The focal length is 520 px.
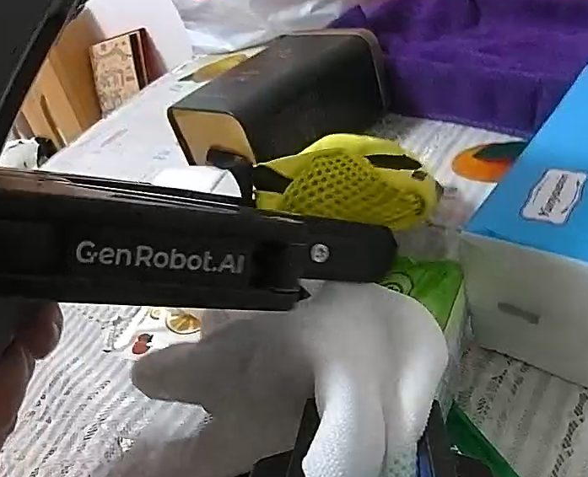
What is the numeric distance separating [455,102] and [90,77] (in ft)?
3.00

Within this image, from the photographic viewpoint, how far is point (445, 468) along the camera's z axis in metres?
0.08

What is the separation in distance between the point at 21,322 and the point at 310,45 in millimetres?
258

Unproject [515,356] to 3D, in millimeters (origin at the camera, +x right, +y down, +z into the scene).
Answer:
(78, 41, 168)

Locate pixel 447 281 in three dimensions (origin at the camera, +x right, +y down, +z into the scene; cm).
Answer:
(4.9, 1.3, 16.0)

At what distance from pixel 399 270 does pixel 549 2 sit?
377 millimetres

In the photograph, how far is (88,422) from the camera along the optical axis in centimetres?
20.9

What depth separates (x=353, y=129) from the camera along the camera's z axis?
0.33 m

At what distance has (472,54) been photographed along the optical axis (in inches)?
14.48

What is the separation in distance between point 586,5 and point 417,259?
1.196ft

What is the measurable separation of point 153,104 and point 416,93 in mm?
322

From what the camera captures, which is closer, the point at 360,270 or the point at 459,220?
the point at 360,270

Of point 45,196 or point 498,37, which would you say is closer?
point 45,196

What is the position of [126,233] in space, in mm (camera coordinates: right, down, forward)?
(-30, -1, 90)

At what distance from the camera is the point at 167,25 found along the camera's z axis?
877 mm

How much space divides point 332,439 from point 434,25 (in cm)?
44.8

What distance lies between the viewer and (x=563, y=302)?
13.7cm

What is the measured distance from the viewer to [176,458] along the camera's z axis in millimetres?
182

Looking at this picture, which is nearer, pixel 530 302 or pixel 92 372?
pixel 530 302

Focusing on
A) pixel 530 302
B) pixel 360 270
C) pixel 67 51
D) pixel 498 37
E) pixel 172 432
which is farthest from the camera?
pixel 67 51

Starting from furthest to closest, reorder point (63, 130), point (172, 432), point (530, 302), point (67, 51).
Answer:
point (63, 130)
point (67, 51)
point (172, 432)
point (530, 302)

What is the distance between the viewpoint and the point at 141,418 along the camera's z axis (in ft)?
0.67

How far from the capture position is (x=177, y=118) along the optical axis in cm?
31.3
